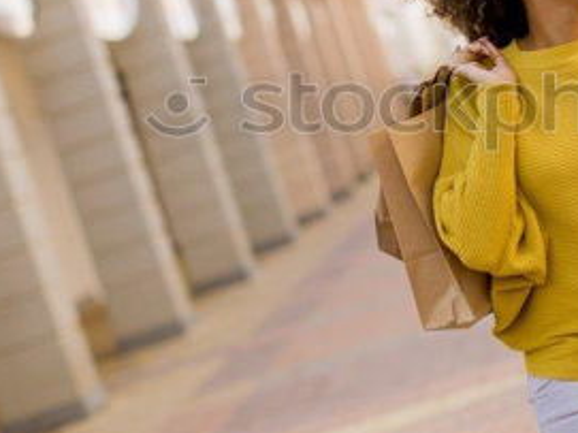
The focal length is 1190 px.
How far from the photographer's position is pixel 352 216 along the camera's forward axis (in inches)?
909

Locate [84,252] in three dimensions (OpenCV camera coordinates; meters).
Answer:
(-3.03, 0.52, 18.69)

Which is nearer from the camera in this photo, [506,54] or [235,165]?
[506,54]

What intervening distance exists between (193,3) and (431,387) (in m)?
12.0

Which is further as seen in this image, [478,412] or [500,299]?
[478,412]

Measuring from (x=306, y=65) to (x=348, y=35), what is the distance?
9.66 m

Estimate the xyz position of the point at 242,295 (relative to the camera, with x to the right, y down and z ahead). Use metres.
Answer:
(-0.58, 0.99, 15.60)

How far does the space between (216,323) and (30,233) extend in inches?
158

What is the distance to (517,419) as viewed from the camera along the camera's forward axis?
20.3 ft

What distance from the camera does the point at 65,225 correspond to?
60.1 ft

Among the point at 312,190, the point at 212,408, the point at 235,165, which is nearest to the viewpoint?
the point at 212,408

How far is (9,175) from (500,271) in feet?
27.5

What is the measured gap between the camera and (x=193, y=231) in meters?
16.4

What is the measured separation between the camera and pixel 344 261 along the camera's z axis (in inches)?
632

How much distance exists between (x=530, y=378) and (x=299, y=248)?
16.9 metres

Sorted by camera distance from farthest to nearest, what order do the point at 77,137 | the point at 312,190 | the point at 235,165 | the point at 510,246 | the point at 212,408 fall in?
the point at 312,190
the point at 235,165
the point at 77,137
the point at 212,408
the point at 510,246

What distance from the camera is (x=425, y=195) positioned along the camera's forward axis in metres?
2.40

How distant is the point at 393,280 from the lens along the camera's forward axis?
1300 centimetres

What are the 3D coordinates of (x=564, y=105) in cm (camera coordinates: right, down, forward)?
(55, -22, 233)

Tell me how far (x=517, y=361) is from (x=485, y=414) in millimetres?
978

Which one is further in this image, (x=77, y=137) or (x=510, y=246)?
(x=77, y=137)

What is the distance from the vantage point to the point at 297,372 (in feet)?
32.2

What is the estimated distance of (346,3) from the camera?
123 ft
